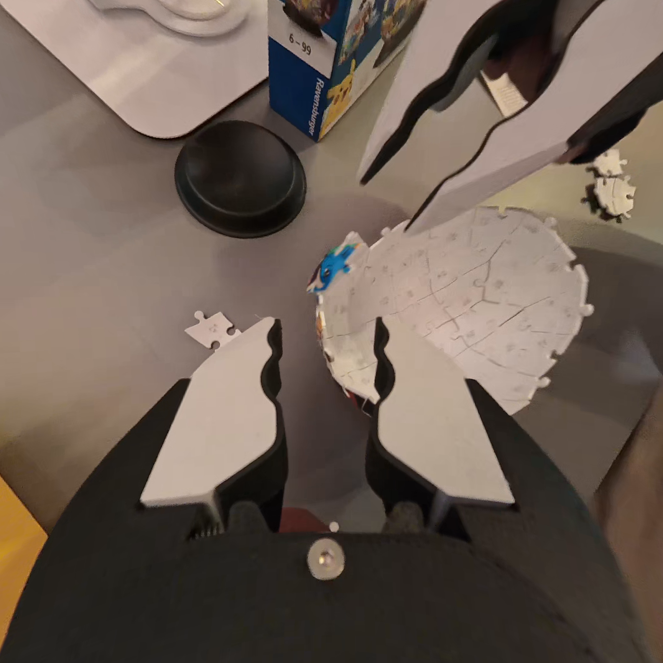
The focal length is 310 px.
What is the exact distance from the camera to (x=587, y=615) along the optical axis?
0.147 feet

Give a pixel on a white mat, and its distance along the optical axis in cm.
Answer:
(119,76), 22.3 cm

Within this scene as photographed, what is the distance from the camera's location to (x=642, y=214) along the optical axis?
0.30m

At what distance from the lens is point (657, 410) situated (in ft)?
0.94

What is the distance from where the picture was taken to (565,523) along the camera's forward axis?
56 mm

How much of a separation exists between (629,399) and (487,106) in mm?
281

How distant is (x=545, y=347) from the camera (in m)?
0.17

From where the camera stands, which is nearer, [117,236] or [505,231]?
[505,231]

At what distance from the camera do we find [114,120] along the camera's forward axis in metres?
0.22

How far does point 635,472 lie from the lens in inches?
10.15

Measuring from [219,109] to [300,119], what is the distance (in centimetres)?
6.0

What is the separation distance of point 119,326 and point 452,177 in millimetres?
202

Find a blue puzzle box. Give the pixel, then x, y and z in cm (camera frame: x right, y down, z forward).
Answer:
[318,56], at (-0.8, -16.3, 19.2)

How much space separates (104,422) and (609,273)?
40.6 centimetres

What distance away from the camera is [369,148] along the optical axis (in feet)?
0.47

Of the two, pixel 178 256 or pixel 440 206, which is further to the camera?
pixel 178 256

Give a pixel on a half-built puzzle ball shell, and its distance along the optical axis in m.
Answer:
(477, 295), 0.184 m

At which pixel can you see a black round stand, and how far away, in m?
(238, 179), 0.215 m

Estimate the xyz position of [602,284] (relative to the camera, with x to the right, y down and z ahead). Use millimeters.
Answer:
(236, -40, 274)

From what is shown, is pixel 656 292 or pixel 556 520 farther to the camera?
pixel 656 292

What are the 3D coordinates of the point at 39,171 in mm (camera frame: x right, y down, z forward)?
(-189, -102, 202)
